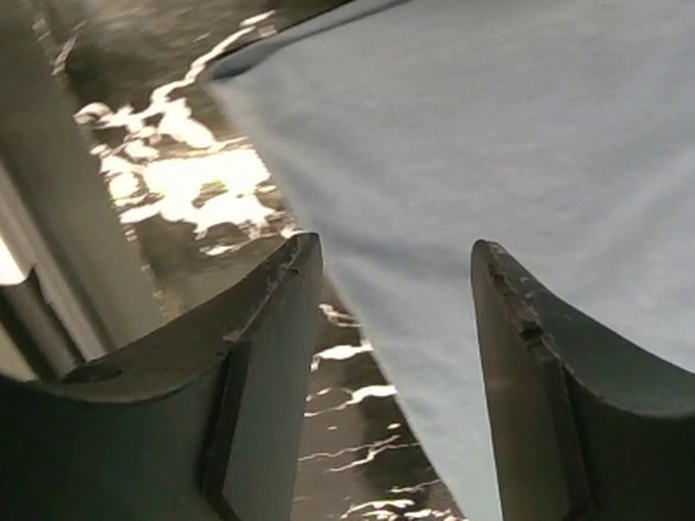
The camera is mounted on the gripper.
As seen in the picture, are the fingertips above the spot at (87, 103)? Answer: no
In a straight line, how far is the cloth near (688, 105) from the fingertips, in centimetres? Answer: 13.9
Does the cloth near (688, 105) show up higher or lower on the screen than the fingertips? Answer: higher
